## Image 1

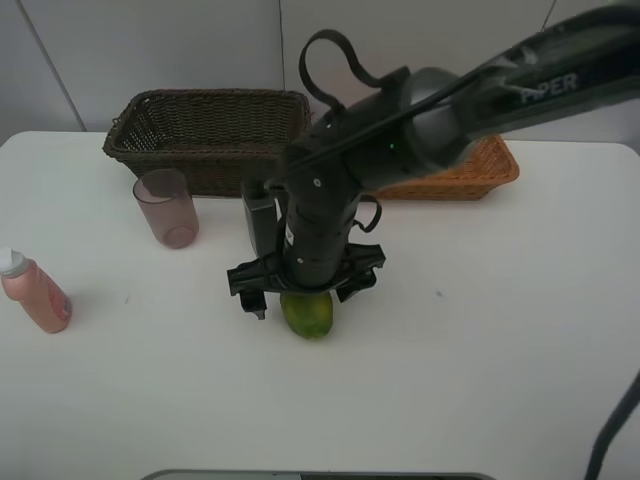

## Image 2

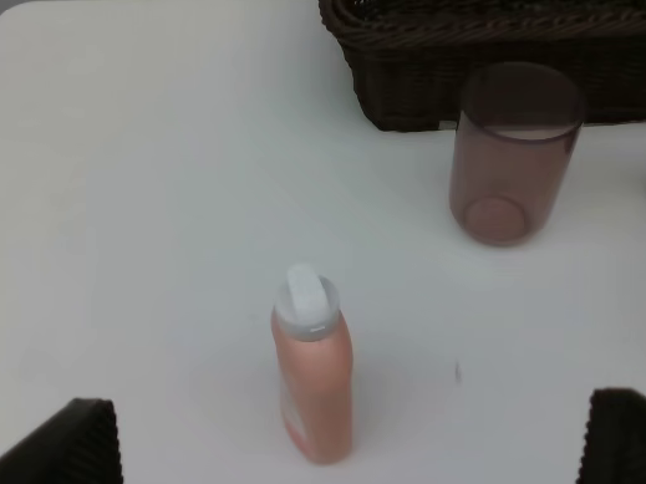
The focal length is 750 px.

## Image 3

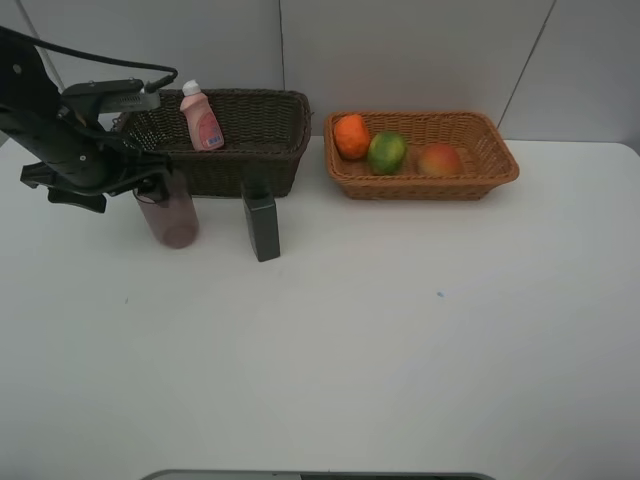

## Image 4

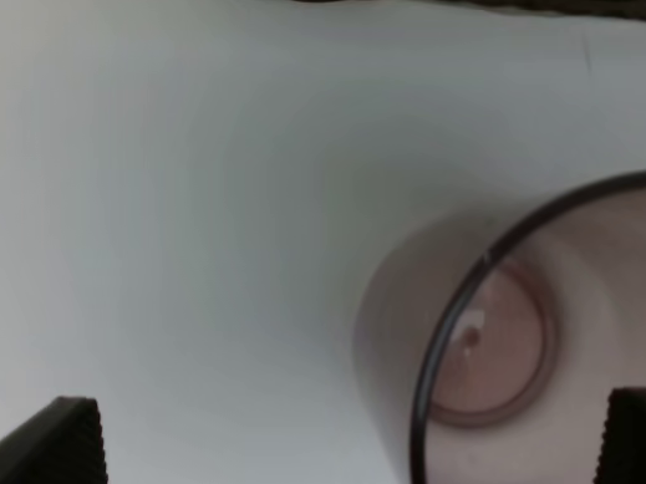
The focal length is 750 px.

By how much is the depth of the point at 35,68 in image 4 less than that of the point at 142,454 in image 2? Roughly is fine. 20 cm.
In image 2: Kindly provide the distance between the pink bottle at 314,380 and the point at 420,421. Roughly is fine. Approximately 10 cm.
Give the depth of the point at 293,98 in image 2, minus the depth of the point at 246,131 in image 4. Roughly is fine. 37 cm.
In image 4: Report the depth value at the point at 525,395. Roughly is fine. Approximately 20 cm.
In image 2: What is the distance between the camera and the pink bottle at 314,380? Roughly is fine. Approximately 32 cm.
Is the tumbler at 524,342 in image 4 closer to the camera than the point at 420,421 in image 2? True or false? True.
